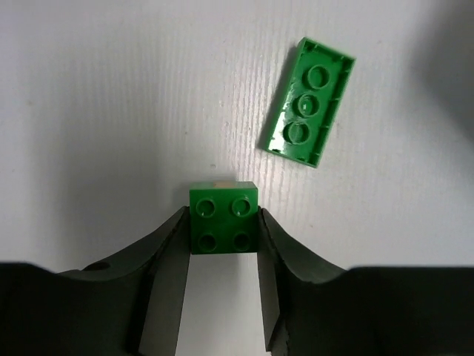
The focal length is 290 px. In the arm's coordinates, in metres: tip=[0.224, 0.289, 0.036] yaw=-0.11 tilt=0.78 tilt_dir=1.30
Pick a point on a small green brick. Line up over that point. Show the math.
Small green brick: pixel (224, 219)
Where the gripper would land: (224, 214)
Gap right in the picture ≈ -0.002 m
Gap up in the picture ≈ 0.002 m
Picture right, in the arm's axes = (cos(yaw), sin(yaw)) = (cos(-0.11), sin(-0.11)) = (0.994, -0.110)
Picture up, in the arm's axes = (-sin(yaw), cos(yaw)) = (0.110, 0.994)
Move = gap right * picture right + gap up * picture up = -0.002 * (0.994, -0.110) + 0.002 * (0.110, 0.994) = (-0.002, 0.002) m
Goal = tip + move = (0.224, 0.289) + (-0.002, 0.002) = (0.222, 0.291) m
Length of the move = sqrt((-0.002)^2 + 0.002^2) = 0.003 m
Already lined up (within 0.02 m)? 0.003 < 0.02, so yes
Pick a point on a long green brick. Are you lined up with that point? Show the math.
Long green brick: pixel (305, 101)
Where the gripper would land: (224, 214)
Gap right in the picture ≈ 0.048 m
Gap up in the picture ≈ 0.061 m
Picture right, in the arm's axes = (cos(yaw), sin(yaw)) = (cos(-0.11), sin(-0.11)) = (0.994, -0.110)
Picture up, in the arm's axes = (-sin(yaw), cos(yaw)) = (0.110, 0.994)
Move = gap right * picture right + gap up * picture up = 0.048 * (0.994, -0.110) + 0.061 * (0.110, 0.994) = (0.054, 0.055) m
Goal = tip + move = (0.224, 0.289) + (0.054, 0.055) = (0.278, 0.344) m
Length of the move = sqrt(0.054^2 + 0.055^2) = 0.077 m
Lined up (within 0.02 m)? 0.077 >= 0.02, so no
